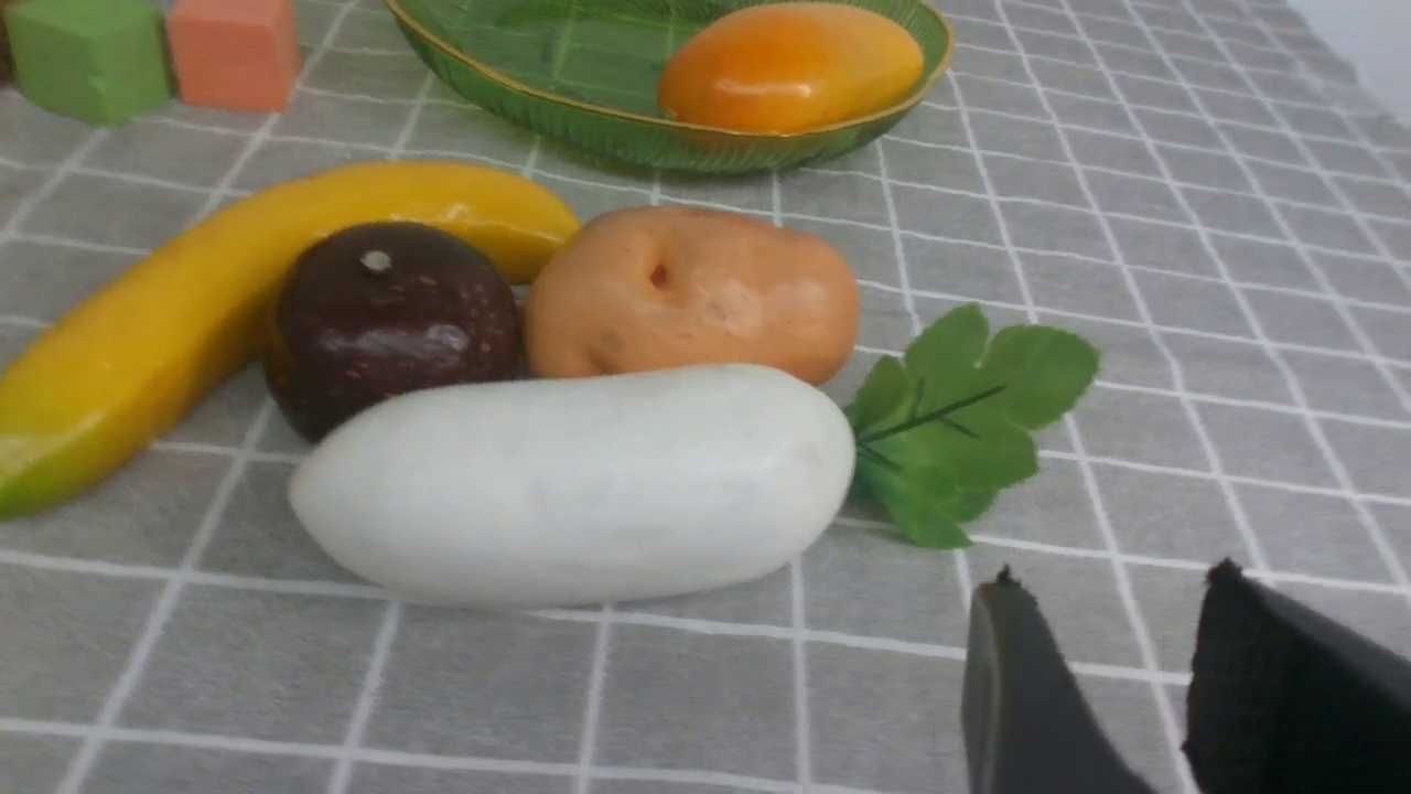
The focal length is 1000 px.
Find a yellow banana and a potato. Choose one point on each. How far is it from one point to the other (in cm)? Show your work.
Yellow banana: at (110, 378), depth ≈ 23.5 cm
Potato: at (678, 288), depth ≈ 25.4 cm
Offset in the image plane ≈ 13.4 cm
Depth offset = 25.4 − 23.5 = 1.9 cm
Distance = √(offset in the image plane² + depth offset²) = √(13.4² + 1.9²) = 13.5 cm
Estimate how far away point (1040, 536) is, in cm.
29.2
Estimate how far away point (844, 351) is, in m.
0.279
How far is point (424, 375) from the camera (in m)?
0.237
